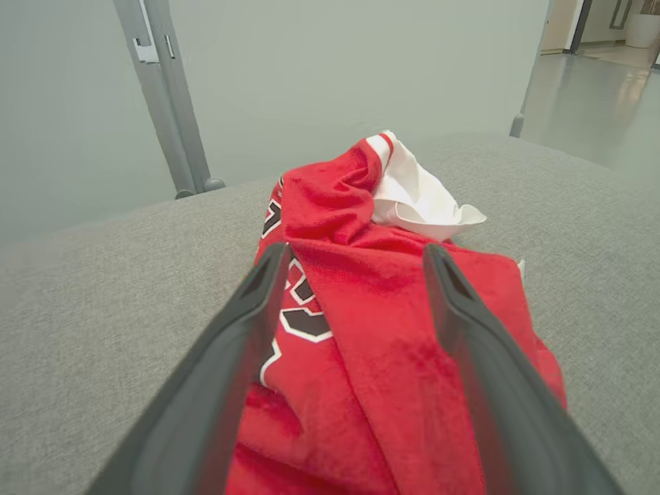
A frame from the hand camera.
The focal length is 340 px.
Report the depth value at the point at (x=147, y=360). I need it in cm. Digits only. 20.5
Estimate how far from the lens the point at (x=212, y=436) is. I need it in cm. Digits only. 6.1
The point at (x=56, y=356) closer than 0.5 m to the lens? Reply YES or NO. YES
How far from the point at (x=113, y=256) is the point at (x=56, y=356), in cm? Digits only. 10.4
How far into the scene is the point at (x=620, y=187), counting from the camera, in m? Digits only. 0.385
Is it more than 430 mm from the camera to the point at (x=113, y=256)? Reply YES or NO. NO
